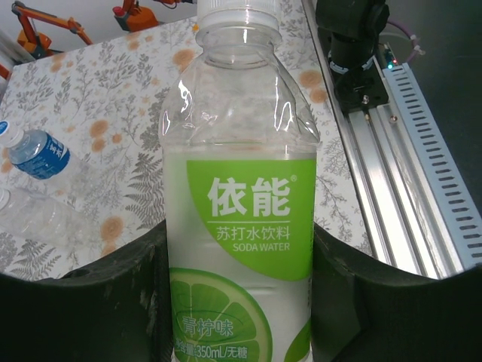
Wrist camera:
(1) Which has less clearance from the photo's bottom edge, the cap at (10, 133) or the green label at (254, 205)?
Solution: the green label
(2) If this photo were converted to a disparity image with closer points shown lighter, which would be lighter, the bottle at (239, 136) or the blue label at (53, 158)?
Solution: the bottle
(3) After a 180-degree roll of the camera about its lens axis, is the cap at (10, 133) pictured to the right or left of the bottle at (239, 136)?
Solution: right
(4) If you flipped this picture across its vertical axis, on which side of the green label at (254, 205) would the blue label at (53, 158) be: left or right?
Solution: right
(5) A tight bounding box around the cap at (10, 133) must grow to also include the bottle at (239, 136). Which side edge has to be pushed outward, the left or right one?
Solution: right
(6) Would the camera flash's light be weaker by the time it reached the bottle at (239, 136) than at the blue label at (53, 158)?
Solution: no
